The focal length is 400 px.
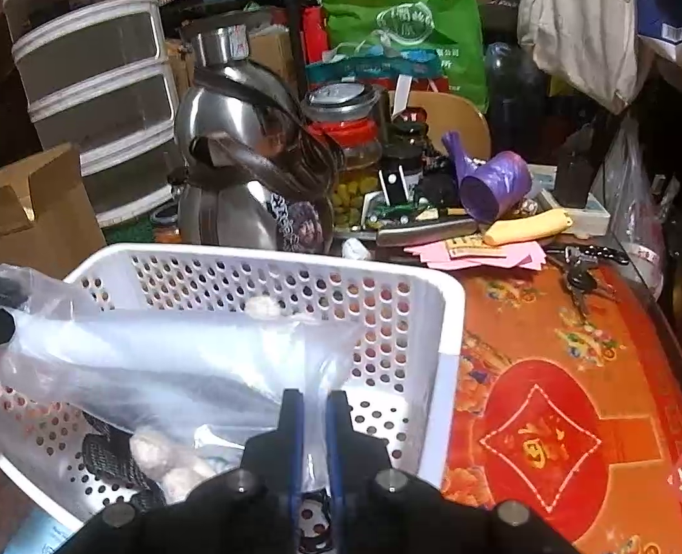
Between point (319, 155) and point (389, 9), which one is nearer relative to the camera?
point (319, 155)

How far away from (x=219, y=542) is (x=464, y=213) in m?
0.50

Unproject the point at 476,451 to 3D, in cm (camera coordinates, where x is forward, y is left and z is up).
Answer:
(26.9, -10.5, -13.1)

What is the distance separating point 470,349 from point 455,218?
193mm

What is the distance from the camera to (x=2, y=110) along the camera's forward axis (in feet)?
2.37

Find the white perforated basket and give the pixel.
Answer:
(433, 346)

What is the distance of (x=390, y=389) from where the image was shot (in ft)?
0.99

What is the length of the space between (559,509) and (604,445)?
0.07 meters

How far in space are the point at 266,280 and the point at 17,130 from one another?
1096 mm

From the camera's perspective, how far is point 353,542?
0.07 m

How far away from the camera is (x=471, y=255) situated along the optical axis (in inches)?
16.94

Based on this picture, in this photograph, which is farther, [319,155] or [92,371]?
[319,155]

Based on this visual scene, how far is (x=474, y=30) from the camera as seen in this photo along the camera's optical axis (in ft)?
2.74

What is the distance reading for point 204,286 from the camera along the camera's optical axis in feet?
1.02

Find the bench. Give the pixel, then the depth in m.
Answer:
(575,404), 0.289 m

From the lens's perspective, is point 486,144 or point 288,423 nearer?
point 288,423

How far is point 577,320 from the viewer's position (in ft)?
1.22

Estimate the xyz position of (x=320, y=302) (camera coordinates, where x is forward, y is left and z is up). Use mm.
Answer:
(284, 14, -18)

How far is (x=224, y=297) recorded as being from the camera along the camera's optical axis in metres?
0.31
